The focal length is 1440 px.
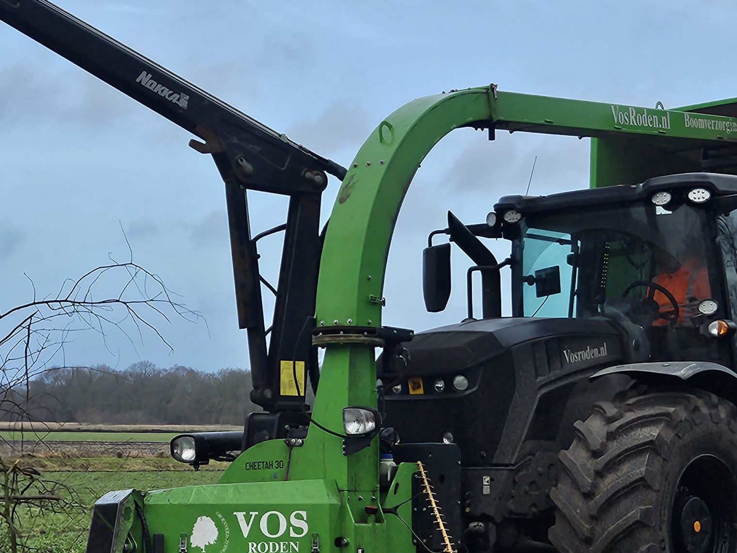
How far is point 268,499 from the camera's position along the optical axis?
711 cm

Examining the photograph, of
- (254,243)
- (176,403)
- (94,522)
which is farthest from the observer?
(176,403)

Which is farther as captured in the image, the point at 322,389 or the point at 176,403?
the point at 176,403

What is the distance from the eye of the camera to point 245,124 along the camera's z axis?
8661 millimetres

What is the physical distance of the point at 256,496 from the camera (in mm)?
7126

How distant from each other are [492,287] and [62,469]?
3.36 metres

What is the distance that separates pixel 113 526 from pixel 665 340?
12.1 ft

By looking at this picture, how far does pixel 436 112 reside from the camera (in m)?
8.27

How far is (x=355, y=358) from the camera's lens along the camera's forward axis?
7.63 m

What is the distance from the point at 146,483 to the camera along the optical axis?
24.7 m

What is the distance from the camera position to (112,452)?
37403mm

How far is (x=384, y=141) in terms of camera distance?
8.04m

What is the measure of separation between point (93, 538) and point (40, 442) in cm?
84

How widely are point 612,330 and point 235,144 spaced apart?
8.47ft

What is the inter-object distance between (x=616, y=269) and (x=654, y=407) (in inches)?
63.8

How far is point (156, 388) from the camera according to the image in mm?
9637

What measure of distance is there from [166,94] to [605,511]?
3476 millimetres

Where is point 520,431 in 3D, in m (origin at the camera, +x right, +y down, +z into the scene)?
(0.88, 0.90, 8.30)

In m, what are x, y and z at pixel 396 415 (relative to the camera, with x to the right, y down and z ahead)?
(0.17, 0.85, 8.80)

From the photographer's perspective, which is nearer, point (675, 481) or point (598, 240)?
point (675, 481)

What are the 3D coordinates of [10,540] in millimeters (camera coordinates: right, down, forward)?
(-1906, 1405, 7627)

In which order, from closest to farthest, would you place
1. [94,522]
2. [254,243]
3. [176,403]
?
[94,522] → [254,243] → [176,403]

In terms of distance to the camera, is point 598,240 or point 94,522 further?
point 598,240
